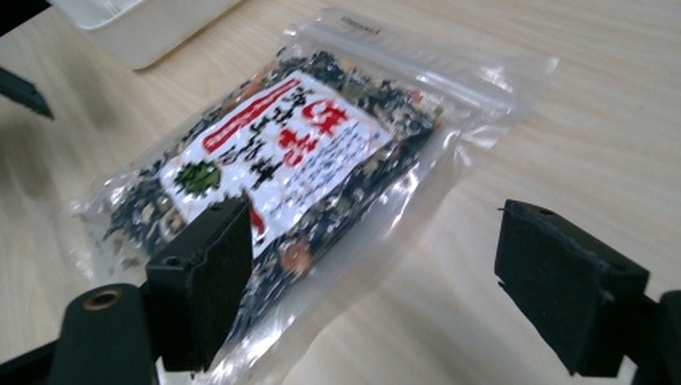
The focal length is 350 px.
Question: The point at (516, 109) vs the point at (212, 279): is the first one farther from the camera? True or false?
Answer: true

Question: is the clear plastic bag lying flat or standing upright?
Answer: lying flat

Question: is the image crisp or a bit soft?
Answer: a bit soft

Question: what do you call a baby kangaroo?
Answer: a joey

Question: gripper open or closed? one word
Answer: Open

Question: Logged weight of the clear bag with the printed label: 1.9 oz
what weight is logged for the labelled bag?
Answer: 1.9 oz

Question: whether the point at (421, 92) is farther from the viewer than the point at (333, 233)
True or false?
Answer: true

